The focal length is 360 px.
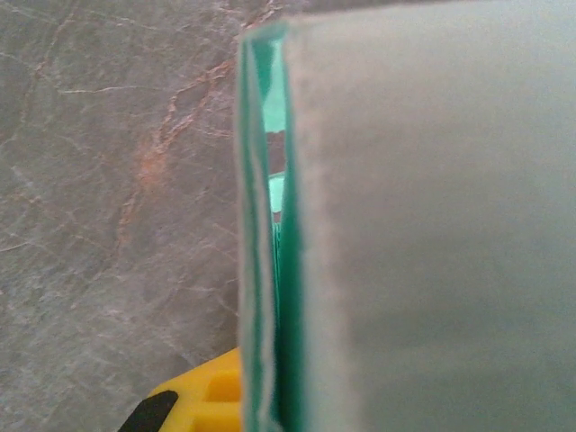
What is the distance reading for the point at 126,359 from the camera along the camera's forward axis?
0.116m

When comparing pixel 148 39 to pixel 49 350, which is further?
pixel 148 39

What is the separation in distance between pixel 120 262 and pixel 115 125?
5.0cm

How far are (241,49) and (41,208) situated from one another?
0.310 ft

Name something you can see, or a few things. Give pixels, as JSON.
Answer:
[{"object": "card", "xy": [432, 225]}]

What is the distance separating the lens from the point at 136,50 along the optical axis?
136mm

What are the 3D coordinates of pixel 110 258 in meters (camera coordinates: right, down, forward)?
(-0.060, 0.014, 0.121)

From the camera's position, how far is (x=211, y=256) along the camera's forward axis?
124mm

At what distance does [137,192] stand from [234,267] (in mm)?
44

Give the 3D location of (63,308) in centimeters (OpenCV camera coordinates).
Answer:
(-7.3, 3.0, 11.7)

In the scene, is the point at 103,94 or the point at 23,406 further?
the point at 103,94

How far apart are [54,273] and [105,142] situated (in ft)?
0.160

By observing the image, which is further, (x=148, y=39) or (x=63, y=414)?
(x=148, y=39)

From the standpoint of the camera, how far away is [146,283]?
12.1 cm

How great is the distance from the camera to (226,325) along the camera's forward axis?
4.72 inches

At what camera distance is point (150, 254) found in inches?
4.82

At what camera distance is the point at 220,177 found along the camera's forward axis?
12.9 centimetres

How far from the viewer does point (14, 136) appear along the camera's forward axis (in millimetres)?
126
